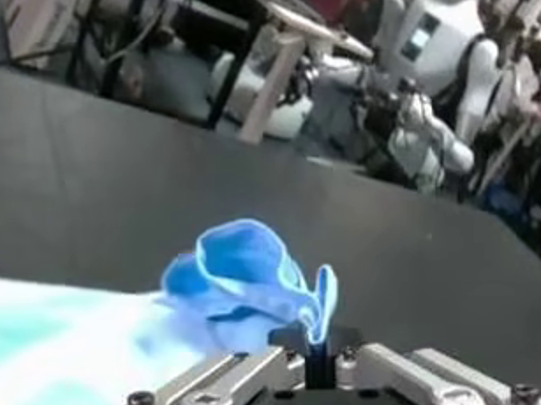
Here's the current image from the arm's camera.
Say the depth of the spot at <168, 62>.
A) 346 centimetres
B) 163 centimetres
C) 736 centimetres

A) 346 centimetres

I'd like the distance from the camera to the spot at <90, 37>.
A) 223 centimetres
B) 424 centimetres

A) 223 centimetres

How far off is the spot at <385, 129> from whoever took this picture?
A) 146 centimetres
B) 426 centimetres
C) 209 centimetres
D) 298 centimetres

C) 209 centimetres

How far from the camera would you say the spot at <168, 148> is?
A) 85 centimetres
B) 34 centimetres
C) 21 centimetres
D) 54 centimetres

D) 54 centimetres

Please tell me the depth of the spot at <487, 95> as seen from the camera.
A) 188 centimetres
B) 263 centimetres
C) 519 centimetres
D) 370 centimetres

A) 188 centimetres

Relative to the camera, is the spot at <192, 240> farther off than the spot at <342, 115>?
A) Yes
B) No

B) No

